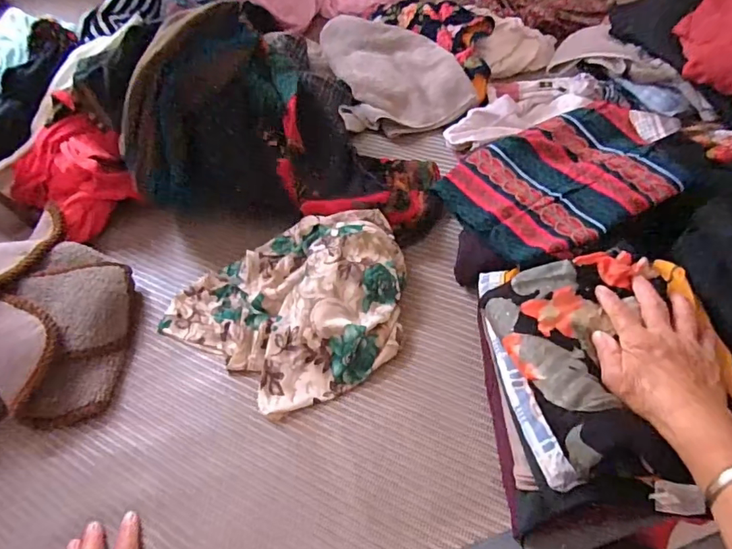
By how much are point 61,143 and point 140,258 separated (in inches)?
8.39

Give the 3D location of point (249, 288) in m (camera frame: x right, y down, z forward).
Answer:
(-0.156, 0.019, 0.667)

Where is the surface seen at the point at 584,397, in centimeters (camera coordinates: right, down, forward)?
(19.3, 10.9, 43.6)

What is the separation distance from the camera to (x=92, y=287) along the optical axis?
2.161 feet

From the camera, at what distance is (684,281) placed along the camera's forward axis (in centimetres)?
52.6

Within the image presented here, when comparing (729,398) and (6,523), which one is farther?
(6,523)

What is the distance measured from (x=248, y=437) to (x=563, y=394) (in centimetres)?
34.0

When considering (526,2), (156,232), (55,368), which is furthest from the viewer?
(526,2)

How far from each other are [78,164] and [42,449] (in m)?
0.404

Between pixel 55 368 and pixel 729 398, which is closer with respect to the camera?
pixel 729 398

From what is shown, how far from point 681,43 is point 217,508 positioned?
2.956 feet

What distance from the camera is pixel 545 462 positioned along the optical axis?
44.2 cm

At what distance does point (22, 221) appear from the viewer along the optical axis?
82.7 centimetres

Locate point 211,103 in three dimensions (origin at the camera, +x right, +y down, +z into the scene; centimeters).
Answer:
(-23.0, -25.4, 74.8)

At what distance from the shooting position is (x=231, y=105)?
2.487ft

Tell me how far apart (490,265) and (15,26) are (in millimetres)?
1009

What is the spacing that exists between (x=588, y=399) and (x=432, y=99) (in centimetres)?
61.0

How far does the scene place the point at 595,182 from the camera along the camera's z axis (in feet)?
2.063

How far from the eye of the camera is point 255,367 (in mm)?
606

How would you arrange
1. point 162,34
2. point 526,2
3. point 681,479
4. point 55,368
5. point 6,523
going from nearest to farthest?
point 681,479
point 6,523
point 55,368
point 162,34
point 526,2

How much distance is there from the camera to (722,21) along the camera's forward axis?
0.741 meters

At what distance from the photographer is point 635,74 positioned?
79.7 centimetres

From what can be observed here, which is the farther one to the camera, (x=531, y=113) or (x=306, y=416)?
(x=531, y=113)
